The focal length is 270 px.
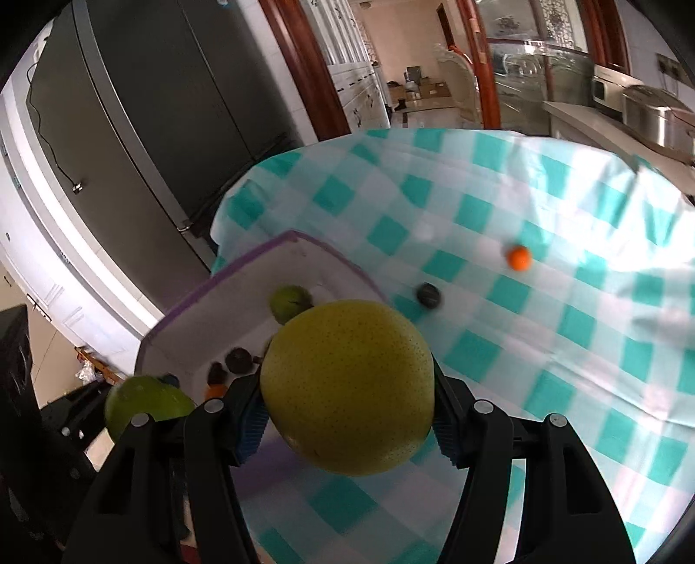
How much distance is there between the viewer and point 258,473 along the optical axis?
9.98 inches

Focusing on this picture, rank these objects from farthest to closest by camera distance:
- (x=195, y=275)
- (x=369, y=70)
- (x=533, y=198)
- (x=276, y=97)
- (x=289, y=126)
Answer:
(x=369, y=70) > (x=289, y=126) > (x=276, y=97) > (x=195, y=275) > (x=533, y=198)

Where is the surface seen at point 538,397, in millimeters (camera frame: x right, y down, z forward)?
(207, 120, 222)

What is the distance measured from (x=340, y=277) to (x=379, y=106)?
9.330ft

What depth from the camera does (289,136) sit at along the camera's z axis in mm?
1031

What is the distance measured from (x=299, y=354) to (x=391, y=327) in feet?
0.11

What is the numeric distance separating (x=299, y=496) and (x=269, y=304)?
0.26 meters

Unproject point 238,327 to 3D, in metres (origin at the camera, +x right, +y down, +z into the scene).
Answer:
(-0.180, 0.065, 0.407)

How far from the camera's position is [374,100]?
217.3 cm

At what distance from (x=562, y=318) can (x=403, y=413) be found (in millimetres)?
325

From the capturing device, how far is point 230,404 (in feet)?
0.26

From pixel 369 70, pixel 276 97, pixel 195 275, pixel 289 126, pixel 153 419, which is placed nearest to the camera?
pixel 153 419

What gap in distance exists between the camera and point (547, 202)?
31.1 centimetres

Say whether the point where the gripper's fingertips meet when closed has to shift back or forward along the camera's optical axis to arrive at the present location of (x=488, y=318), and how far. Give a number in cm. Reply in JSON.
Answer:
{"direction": "forward", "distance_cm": 18.2}

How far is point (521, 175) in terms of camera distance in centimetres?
32.3

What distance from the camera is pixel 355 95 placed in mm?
1548

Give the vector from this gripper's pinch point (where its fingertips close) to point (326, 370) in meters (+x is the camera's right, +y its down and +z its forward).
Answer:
(-0.008, -0.011, -0.048)

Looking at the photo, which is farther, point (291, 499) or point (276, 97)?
point (276, 97)

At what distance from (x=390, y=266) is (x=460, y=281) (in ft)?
0.38

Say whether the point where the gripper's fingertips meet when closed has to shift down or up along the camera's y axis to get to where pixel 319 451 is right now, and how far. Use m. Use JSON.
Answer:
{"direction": "down", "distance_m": 0.019}

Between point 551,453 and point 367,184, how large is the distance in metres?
0.44

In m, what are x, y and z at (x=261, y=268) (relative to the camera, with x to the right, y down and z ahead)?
(-0.129, -0.029, 0.379)

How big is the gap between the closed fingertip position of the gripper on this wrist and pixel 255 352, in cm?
30.3

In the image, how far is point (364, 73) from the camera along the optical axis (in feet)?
6.40

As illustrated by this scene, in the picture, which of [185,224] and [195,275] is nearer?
[185,224]

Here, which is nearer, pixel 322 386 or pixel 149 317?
pixel 322 386

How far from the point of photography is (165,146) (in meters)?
0.46
